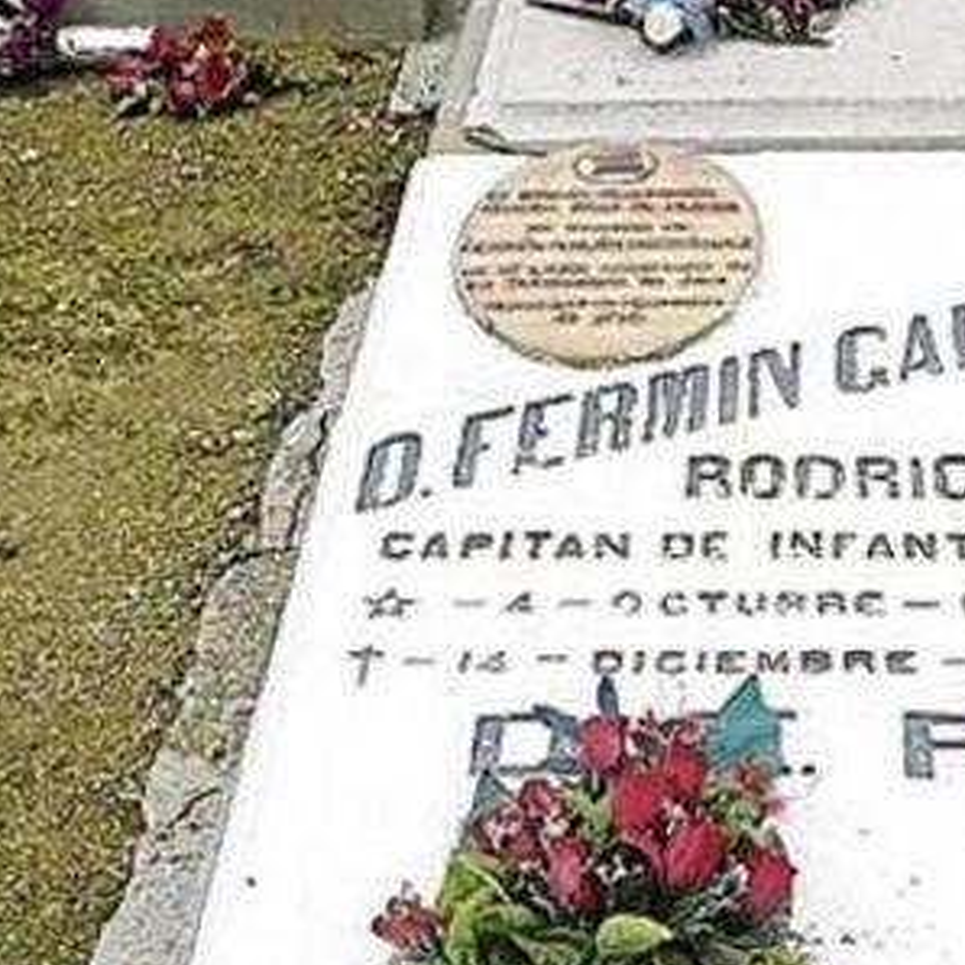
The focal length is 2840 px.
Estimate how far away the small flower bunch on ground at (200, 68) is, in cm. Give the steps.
Edge pixels: (113, 104), (268, 68)
Actual size ≈ 31.7 cm
Apparent size = √((268 - 113)² + (104 - 68)²) = 159 px
Distance from the camera = focal length × actual size / apparent size = 2840 × 31.7 / 159 = 566.2 cm
